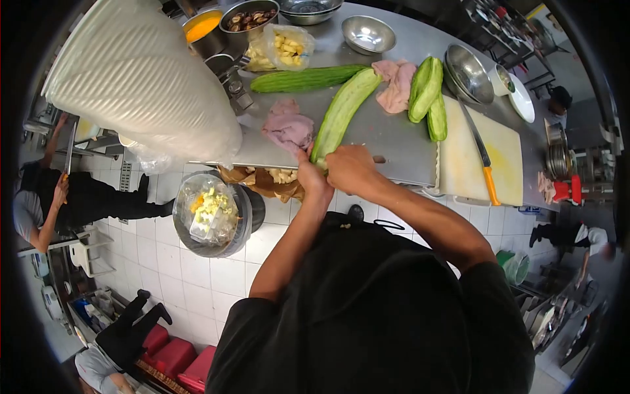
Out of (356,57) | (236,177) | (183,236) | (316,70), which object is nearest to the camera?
(316,70)

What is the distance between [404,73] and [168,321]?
7.479ft

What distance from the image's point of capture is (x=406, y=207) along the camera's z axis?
299 millimetres

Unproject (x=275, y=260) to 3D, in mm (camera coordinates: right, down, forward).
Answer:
(-86, 114, 367)

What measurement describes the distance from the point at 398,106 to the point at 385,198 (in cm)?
32.2

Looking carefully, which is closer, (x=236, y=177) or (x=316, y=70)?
(x=316, y=70)

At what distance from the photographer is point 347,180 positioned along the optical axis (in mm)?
338

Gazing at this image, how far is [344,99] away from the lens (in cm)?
46.7

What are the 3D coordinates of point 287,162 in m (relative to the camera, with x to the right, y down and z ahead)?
(-0.083, -0.091, 0.481)

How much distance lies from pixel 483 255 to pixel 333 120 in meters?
0.427

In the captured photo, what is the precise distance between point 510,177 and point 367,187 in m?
0.624

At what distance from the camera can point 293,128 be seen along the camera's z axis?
448 mm

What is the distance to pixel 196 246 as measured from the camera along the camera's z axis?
0.795m

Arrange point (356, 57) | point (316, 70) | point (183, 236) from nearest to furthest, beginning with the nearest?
point (316, 70) < point (356, 57) < point (183, 236)

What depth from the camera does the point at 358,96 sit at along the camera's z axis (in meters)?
0.477

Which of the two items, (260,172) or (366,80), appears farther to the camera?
(260,172)

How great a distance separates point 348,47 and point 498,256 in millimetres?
2336

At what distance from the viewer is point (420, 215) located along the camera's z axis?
0.290 meters

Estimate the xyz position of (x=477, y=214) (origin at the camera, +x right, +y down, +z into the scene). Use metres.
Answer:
(1.437, 0.128, 1.434)

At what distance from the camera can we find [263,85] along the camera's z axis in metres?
0.450

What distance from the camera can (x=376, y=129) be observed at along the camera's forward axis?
49.5cm

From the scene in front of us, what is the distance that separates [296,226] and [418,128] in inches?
16.57

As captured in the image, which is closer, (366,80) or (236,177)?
(366,80)
